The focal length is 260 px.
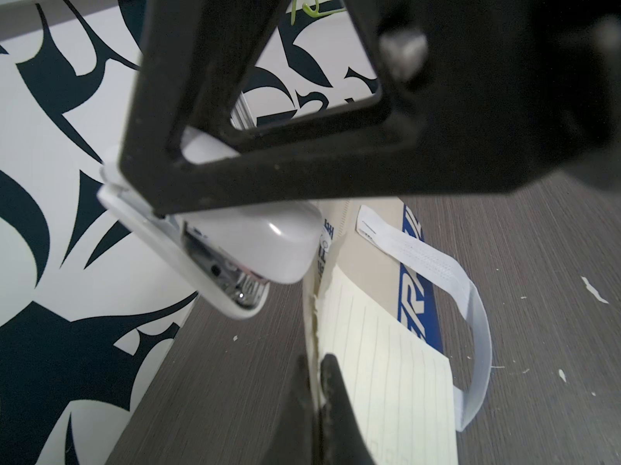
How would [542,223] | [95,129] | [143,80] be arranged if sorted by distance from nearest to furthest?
[143,80]
[95,129]
[542,223]

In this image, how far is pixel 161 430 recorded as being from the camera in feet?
1.096

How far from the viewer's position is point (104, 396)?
346 mm

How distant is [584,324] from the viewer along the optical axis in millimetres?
288

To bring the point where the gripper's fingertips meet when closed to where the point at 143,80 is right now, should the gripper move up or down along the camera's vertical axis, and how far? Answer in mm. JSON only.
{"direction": "up", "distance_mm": 74}

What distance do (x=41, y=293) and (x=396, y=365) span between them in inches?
14.90

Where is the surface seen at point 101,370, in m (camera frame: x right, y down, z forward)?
(-0.272, 0.168, 0.345)

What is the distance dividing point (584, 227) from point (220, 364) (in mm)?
541

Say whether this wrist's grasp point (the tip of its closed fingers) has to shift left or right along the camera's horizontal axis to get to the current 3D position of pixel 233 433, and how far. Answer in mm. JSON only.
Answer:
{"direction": "left", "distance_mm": 90}

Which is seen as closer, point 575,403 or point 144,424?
point 575,403

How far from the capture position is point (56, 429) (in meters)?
0.303

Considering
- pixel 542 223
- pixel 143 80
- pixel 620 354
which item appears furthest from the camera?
pixel 542 223

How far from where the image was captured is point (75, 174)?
31.9 centimetres

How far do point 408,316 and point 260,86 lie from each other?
558 millimetres

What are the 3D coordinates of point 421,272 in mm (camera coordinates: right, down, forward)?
(76, 25, 179)

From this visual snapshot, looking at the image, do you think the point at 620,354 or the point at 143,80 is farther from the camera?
the point at 620,354

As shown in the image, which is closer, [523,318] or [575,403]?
[575,403]

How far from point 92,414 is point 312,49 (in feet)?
2.096

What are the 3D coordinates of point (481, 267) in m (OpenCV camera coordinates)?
(0.239, 0.045, 0.365)

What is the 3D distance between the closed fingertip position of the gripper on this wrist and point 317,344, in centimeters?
1.0

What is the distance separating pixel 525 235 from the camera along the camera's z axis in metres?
0.380

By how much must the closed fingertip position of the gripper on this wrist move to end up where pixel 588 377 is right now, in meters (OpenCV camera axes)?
(0.273, 0.087, 0.163)

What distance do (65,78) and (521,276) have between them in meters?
0.615

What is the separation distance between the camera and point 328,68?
0.519 metres

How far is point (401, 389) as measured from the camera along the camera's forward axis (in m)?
0.133

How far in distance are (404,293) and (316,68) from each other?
0.501 metres

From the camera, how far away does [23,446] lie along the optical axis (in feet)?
0.915
